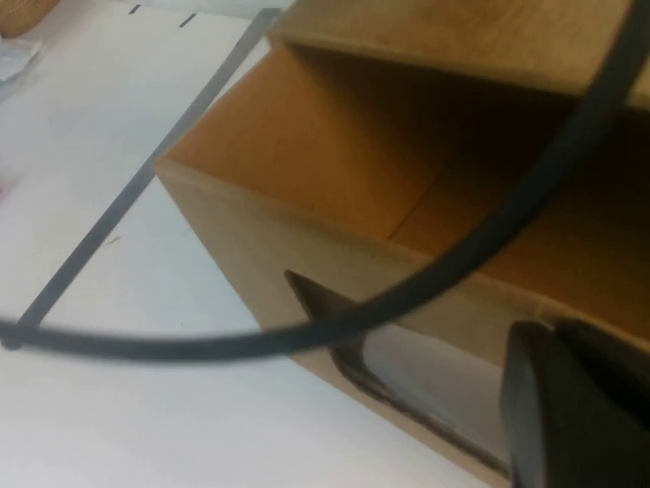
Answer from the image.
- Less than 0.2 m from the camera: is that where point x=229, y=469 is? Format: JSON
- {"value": false}
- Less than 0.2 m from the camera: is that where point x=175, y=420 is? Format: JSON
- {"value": false}
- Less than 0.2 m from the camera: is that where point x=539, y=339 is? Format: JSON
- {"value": true}
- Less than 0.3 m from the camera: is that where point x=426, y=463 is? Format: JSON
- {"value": false}
